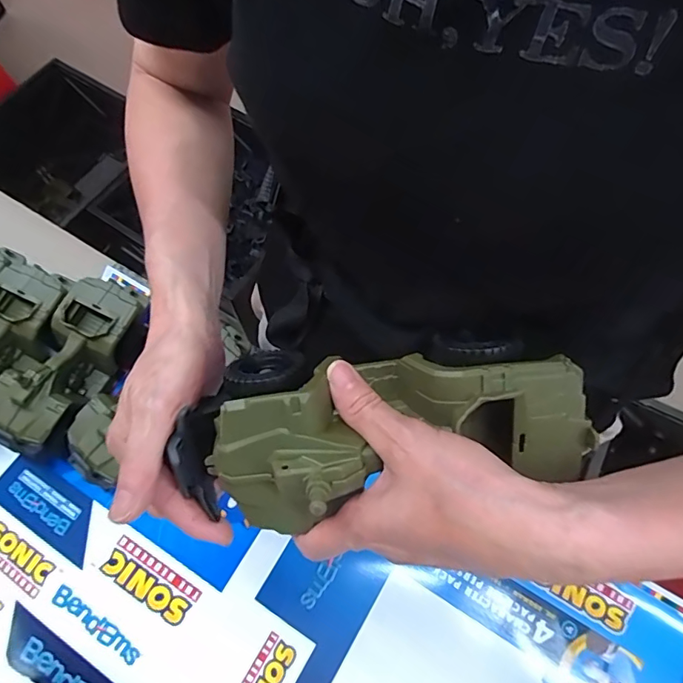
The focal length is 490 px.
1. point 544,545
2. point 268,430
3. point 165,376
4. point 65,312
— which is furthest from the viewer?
point 65,312

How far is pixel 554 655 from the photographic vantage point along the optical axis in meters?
0.418

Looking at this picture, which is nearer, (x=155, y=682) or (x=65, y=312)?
(x=155, y=682)

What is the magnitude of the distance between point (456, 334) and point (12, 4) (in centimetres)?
234.0

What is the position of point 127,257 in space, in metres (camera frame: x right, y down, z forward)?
(-0.539, -0.210, 1.220)

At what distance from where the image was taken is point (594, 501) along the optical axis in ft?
0.604

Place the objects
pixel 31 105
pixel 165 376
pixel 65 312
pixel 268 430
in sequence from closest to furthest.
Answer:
pixel 268 430 → pixel 165 376 → pixel 65 312 → pixel 31 105

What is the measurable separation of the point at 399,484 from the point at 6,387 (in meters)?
0.417

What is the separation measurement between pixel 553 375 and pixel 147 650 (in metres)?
0.422

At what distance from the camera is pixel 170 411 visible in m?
0.240

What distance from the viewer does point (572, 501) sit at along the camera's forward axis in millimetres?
182

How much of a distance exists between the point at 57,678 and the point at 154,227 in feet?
1.319

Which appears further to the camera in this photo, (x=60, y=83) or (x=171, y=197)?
(x=60, y=83)

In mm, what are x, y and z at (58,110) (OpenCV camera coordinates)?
(-752, -610, 1303)

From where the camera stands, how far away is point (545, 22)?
14.4cm

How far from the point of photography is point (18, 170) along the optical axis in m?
1.279

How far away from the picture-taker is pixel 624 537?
0.582 ft

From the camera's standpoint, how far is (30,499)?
47.2cm

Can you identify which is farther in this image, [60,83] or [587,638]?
[60,83]

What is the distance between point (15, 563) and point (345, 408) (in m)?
0.418

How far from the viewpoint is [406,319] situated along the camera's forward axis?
0.902 ft

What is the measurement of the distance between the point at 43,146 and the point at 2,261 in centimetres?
100.8

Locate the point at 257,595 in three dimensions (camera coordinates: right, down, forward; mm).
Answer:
(-78, 235, 438)
